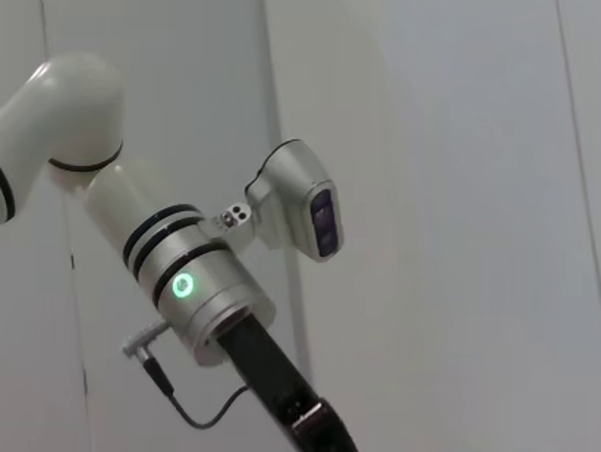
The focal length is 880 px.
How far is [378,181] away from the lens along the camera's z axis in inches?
45.70

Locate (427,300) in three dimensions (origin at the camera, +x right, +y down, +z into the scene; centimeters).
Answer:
(15.1, 8.8, 106.2)

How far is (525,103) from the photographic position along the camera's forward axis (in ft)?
2.753

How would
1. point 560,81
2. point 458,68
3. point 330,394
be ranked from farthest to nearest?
point 330,394 → point 458,68 → point 560,81

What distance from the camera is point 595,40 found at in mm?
740

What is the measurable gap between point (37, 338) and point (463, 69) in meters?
0.894

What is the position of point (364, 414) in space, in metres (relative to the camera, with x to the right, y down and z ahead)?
(0.091, 0.270, 1.275)

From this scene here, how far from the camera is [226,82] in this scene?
61.18 inches

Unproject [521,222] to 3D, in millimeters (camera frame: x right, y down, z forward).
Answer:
(213, -4, 863)

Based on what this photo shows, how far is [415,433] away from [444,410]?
94 mm

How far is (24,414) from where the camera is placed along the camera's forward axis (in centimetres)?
147.3

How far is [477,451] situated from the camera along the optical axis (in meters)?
0.988

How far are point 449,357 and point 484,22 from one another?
1.238ft

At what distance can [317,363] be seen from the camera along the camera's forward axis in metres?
1.440

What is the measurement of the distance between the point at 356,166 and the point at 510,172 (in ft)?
1.230

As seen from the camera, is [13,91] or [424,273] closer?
[424,273]

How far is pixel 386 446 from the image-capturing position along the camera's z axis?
1.215 metres

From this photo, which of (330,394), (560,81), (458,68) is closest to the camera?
(560,81)

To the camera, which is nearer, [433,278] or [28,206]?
[433,278]

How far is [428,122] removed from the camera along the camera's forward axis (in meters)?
1.017

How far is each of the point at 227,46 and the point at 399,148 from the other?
1.881 feet

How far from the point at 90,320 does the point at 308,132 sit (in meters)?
0.494

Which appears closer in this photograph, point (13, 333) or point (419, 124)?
point (419, 124)
